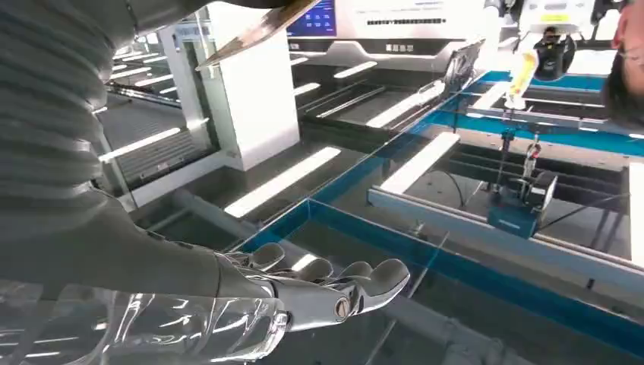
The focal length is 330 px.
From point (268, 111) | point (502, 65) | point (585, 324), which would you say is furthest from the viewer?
point (502, 65)

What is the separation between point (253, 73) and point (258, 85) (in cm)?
14.9

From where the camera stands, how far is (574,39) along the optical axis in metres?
1.68

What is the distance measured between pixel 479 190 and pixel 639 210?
1312 millimetres

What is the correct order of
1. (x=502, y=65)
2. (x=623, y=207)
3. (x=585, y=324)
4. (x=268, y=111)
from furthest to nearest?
(x=502, y=65)
(x=268, y=111)
(x=623, y=207)
(x=585, y=324)

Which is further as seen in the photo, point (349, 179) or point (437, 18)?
point (437, 18)

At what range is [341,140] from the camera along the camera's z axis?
428.8 centimetres

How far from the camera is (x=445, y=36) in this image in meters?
6.43

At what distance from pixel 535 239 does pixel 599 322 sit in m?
0.52

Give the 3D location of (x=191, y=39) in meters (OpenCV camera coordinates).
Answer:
(-1.332, -1.479, 3.309)

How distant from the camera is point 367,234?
96.66 inches

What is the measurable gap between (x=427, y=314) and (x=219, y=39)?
2.94 metres

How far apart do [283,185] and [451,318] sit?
1842mm

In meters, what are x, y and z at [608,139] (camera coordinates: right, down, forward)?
(3.101, -0.498, 3.514)

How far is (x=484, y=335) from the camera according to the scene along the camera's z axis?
6.092 ft

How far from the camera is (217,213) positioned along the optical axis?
10.106 feet

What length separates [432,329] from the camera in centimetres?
191.9

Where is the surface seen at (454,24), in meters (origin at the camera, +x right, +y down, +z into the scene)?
(2.535, -3.092, 6.257)

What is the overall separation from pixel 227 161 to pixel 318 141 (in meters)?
1.22

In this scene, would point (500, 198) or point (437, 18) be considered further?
point (437, 18)

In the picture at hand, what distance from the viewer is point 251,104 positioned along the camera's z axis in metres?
3.61

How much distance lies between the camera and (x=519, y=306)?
6.353ft
